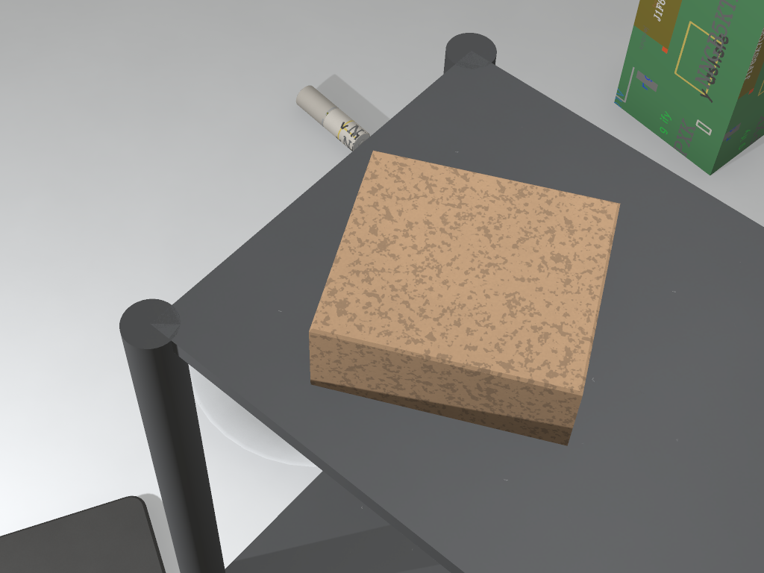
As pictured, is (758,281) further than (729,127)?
No

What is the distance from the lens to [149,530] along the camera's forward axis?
0.769 m

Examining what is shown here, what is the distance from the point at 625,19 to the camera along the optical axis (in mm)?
1057

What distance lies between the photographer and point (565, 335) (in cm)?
34.8

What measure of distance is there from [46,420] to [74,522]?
3.28 inches

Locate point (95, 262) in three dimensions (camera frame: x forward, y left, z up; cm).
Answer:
(89.8, 20.1, 1.6)

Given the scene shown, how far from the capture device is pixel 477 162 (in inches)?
16.60

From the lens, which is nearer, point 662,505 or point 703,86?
point 662,505

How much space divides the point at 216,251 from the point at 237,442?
0.168 m

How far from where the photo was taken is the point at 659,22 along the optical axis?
0.912 metres

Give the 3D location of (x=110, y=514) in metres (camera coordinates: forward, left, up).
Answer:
(0.774, 0.164, -0.137)

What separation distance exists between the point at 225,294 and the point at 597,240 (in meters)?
0.112

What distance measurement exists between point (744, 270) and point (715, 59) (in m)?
0.527

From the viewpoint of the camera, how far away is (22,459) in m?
0.807

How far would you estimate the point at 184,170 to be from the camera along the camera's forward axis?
949 mm

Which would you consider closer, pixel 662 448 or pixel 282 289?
pixel 662 448

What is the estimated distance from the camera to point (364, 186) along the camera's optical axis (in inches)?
14.83
